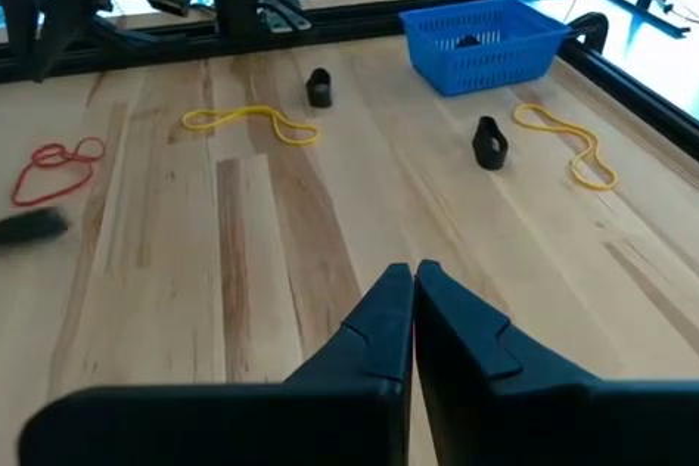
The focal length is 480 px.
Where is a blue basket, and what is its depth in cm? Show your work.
Location: (505, 67)
Endpoints: (410, 56), (568, 31)
Apparent size = √((568 - 410)² + (56 - 31)²) = 160 px
Physical size ≈ 16.6 cm
Distance = focal length · physical size / apparent size = 480 · 16.6 / 160 = 49.8 cm
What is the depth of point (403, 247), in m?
0.344
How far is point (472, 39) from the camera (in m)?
0.509
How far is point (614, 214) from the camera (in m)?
0.366
